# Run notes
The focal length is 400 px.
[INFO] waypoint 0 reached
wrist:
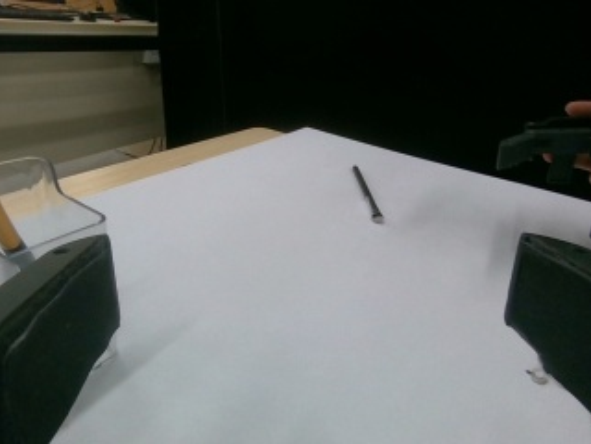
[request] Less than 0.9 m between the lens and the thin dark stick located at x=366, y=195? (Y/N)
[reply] Y
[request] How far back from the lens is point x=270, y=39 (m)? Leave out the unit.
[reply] 1.41
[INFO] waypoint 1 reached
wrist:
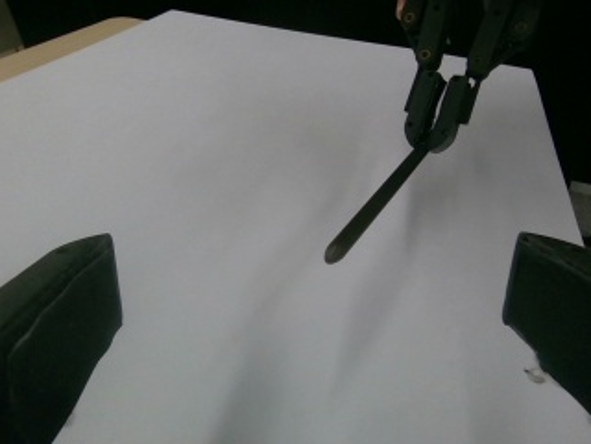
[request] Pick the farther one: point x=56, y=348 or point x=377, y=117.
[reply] point x=377, y=117
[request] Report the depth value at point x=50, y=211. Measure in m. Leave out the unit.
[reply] 0.24
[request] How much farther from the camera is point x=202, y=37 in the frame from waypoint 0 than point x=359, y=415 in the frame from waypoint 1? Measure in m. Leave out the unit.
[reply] 1.19
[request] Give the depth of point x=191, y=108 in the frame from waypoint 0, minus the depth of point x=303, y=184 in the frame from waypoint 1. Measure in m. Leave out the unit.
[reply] 1.17
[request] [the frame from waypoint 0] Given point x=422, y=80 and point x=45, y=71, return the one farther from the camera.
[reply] point x=45, y=71
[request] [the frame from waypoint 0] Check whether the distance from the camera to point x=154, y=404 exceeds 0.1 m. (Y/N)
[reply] Y
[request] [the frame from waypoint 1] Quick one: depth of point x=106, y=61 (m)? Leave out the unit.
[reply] 0.42
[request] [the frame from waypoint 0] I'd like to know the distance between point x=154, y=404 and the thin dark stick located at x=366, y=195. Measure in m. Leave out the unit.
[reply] 0.33
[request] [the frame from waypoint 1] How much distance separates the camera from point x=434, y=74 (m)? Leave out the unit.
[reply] 0.21
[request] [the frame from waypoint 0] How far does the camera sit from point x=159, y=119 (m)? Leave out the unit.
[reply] 1.91
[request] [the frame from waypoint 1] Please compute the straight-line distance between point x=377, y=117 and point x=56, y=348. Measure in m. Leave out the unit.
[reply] 0.36
